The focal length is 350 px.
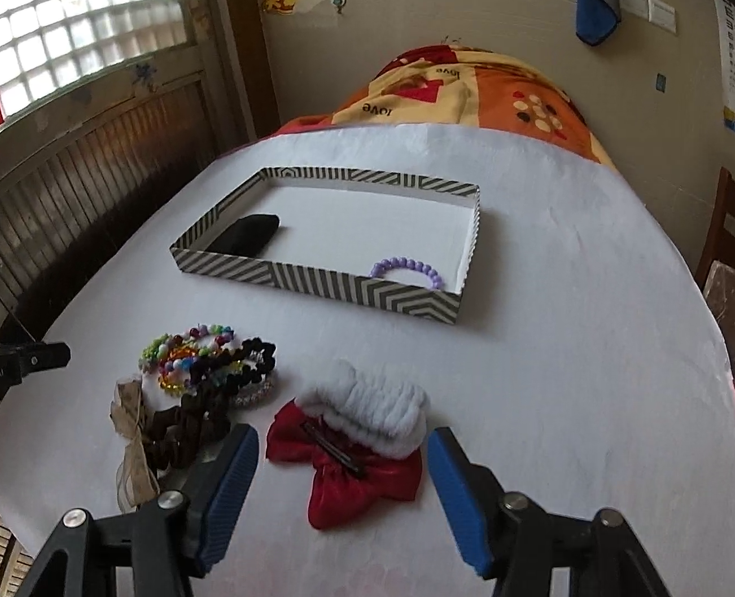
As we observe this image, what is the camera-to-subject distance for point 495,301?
0.321 metres

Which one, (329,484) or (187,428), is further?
(187,428)

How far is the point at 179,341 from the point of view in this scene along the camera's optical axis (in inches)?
11.26

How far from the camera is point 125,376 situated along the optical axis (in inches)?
10.67

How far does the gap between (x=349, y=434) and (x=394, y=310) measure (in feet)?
0.440

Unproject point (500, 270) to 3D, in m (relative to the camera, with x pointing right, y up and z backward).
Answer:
(0.143, 0.033, -0.354)

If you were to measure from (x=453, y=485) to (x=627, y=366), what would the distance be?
0.931 ft

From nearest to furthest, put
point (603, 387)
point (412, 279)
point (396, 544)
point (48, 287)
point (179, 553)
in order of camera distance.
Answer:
1. point (179, 553)
2. point (396, 544)
3. point (603, 387)
4. point (412, 279)
5. point (48, 287)

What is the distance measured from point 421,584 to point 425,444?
0.096m

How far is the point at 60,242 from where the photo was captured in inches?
16.07

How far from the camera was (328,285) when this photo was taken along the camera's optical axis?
31.5 cm

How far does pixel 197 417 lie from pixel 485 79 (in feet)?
2.627

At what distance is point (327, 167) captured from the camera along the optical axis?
0.483 metres

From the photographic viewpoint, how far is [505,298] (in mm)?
324

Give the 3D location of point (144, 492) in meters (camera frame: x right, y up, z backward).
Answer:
(-0.143, -0.121, -0.162)

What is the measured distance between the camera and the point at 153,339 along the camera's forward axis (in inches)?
11.97

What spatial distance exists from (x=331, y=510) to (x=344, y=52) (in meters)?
0.949

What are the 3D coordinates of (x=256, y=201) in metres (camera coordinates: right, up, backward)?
(-0.165, 0.151, -0.493)

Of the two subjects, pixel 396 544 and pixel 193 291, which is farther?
pixel 193 291

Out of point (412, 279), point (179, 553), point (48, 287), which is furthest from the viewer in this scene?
point (48, 287)

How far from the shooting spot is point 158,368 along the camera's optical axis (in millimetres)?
275

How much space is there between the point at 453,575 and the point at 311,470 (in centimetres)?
11.9

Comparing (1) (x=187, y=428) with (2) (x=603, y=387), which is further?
(2) (x=603, y=387)
